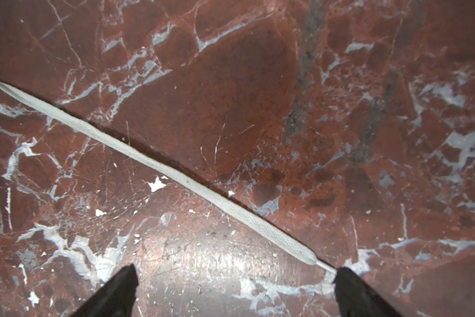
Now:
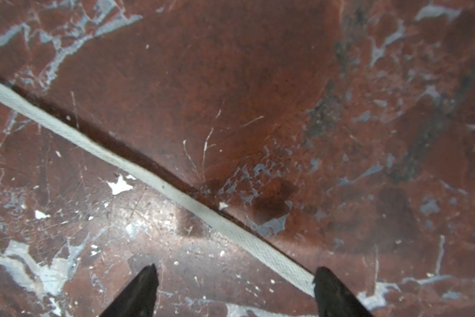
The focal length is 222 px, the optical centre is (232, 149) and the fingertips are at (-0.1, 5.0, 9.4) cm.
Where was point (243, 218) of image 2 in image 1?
[246, 202]
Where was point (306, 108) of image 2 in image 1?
[283, 116]
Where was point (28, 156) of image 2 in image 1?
[94, 169]
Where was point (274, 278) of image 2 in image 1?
[275, 251]
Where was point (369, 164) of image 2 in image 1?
[333, 152]
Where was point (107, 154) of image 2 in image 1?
[149, 161]
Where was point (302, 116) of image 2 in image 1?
[280, 122]
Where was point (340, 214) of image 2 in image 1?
[319, 192]
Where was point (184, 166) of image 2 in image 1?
[202, 165]
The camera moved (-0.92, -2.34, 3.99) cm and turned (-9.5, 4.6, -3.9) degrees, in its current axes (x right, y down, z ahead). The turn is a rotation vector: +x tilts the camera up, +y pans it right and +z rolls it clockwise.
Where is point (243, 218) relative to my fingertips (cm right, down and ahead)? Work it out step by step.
Match in image 1: (246, 202)
Lens distortion: small
With the camera's turn undone = (246, 202) rotated by (9.5, -4.6, 3.9) degrees = (226, 164)
Shift in y = 164 − 218 = -54 px
Pixels from centre = 164 − 149 = 15 px
Depth = (focal length × move down − pixels from centre × move ahead) ÷ shift = (222 × (-2.34) − 15 × 3.99) ÷ (-54) = (-519.48 − 59.85) ÷ (-54) = -579.33 ÷ (-54) = 10.7 cm
Right of the camera ≈ 0.5 cm
Down from the camera ≈ 3.1 cm
From the fingertips = (right, down, depth) − fingertips = (0.5, 3.1, 10.7) − (-0.1, 5.0, 9.4) = (0.6, -1.9, 1.3) cm
Between the fingers? no
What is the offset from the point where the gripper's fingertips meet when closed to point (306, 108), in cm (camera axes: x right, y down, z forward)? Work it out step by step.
Match in image 1: (283, 116)
Lens distortion: small
With the camera's turn undone = (283, 116) rotated by (9.5, -4.6, 3.9) degrees = (270, 81)
Shift in x = 270 − 306 = -36 px
Pixels from centre = 270 − 232 = 38 px
Depth = (focal length × move right − pixels from centre × move ahead) ÷ shift = (222 × (-0.92) − 38 × 3.99) ÷ (-36) = (-204.24 − 151.62) ÷ (-36) = -355.86 ÷ (-36) = 9.9 cm
Right of the camera = (x − centre x) × depth ÷ focal length = (306 − 232) × 9.9 ÷ 222 = 3.3 cm
Down from the camera = (y − centre y) × depth ÷ focal length = (108 − 149) × 9.9 ÷ 222 = -1.8 cm
From the fingertips = (right, down, depth) − fingertips = (3.3, -1.8, 9.9) − (-0.1, 5.0, 9.4) = (3.4, -6.8, 0.5) cm
Between the fingers? no
